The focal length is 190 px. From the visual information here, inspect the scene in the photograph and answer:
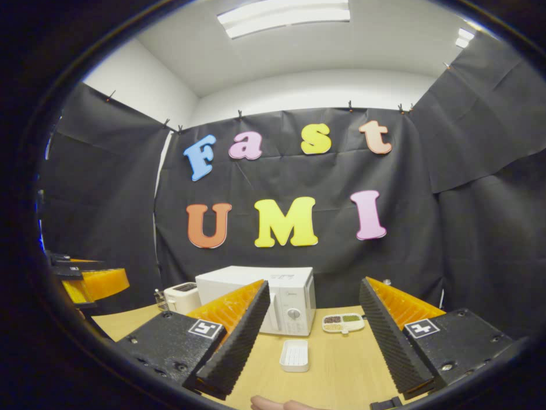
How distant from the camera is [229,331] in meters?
0.08

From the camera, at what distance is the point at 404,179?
0.85m

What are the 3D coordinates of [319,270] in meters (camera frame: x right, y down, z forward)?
(0.228, 0.386, 0.882)

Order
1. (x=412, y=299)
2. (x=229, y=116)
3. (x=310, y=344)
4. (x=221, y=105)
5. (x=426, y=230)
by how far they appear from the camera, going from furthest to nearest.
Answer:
(x=221, y=105), (x=229, y=116), (x=426, y=230), (x=310, y=344), (x=412, y=299)

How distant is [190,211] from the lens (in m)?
1.10

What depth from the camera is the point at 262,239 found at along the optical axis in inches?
40.08

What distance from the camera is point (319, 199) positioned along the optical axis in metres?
0.99

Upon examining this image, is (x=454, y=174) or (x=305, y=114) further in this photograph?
(x=305, y=114)

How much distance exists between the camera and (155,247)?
1046 millimetres

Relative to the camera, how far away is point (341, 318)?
586 mm

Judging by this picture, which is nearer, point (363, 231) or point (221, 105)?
point (363, 231)

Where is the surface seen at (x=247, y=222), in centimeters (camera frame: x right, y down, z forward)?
(-14.6, 11.2, 106.1)

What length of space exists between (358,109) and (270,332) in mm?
1535

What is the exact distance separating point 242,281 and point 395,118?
1.44 metres

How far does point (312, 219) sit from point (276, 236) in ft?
0.73

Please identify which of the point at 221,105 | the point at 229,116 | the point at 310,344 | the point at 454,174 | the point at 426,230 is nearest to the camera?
the point at 310,344

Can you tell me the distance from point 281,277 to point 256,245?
40.1 cm

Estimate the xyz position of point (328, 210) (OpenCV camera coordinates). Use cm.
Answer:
(29.5, 3.5, 95.5)

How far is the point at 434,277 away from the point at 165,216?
1.68 m

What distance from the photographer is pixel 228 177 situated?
1149mm

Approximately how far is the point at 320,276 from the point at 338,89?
189.2cm

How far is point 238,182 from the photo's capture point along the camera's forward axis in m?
1.13

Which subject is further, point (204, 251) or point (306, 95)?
point (306, 95)
